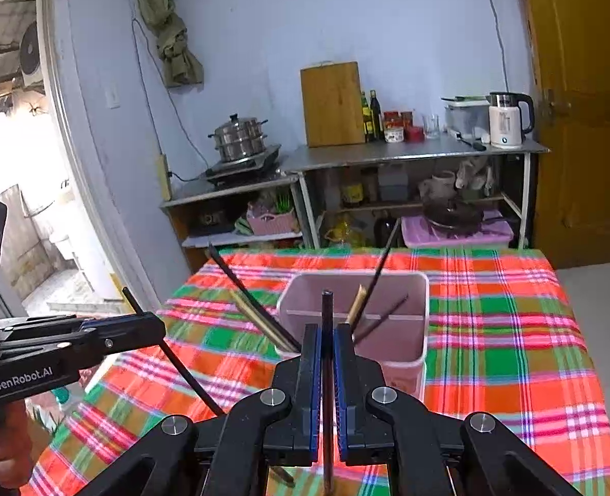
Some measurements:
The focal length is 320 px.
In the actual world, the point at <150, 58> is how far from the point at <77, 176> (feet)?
2.4

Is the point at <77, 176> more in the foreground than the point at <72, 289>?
yes

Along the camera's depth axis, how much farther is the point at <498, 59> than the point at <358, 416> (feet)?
3.8

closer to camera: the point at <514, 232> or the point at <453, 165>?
point at <514, 232>

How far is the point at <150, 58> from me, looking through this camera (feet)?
4.3

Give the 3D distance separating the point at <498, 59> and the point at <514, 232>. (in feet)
3.1

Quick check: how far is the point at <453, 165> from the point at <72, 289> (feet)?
10.8

